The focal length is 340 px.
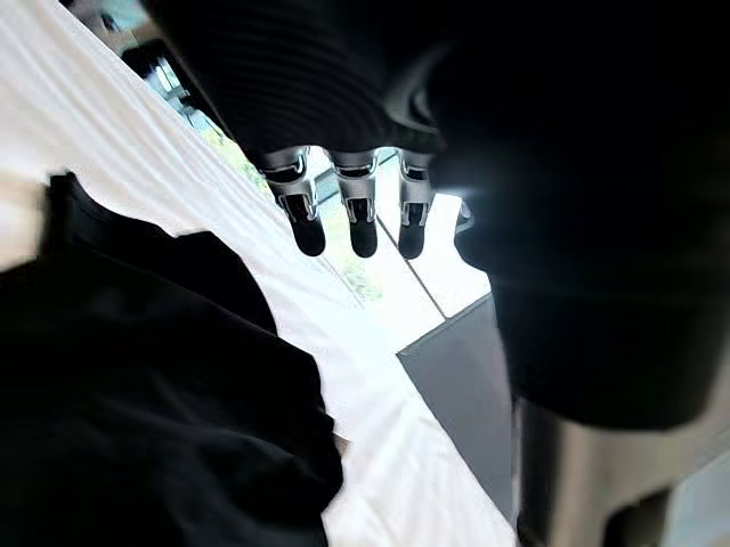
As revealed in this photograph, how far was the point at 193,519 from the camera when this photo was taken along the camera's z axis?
0.400 feet

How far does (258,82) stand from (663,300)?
0.077 m

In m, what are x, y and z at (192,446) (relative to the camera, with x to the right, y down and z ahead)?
(-0.075, 0.066, 0.140)

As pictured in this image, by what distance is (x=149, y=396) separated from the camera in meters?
0.141

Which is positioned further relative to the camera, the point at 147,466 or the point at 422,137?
the point at 147,466

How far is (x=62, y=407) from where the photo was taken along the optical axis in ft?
0.366

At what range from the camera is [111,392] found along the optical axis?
0.127 meters

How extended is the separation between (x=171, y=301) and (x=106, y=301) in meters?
0.031

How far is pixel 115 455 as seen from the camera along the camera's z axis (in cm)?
11.6

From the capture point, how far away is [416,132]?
7.3 centimetres

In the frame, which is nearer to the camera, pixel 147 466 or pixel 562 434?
pixel 562 434

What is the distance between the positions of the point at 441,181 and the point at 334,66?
2.7cm

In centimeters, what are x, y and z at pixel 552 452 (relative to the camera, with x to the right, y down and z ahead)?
(3.1, 3.0, 6.1)

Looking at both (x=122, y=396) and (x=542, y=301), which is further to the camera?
(x=122, y=396)

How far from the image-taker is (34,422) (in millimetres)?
102

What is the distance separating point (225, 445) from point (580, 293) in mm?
158

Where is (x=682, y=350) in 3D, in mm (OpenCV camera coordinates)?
(44, 9, 49)

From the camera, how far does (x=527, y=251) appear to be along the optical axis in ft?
0.176

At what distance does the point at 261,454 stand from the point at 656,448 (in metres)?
0.164

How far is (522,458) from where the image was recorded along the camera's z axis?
0.222ft
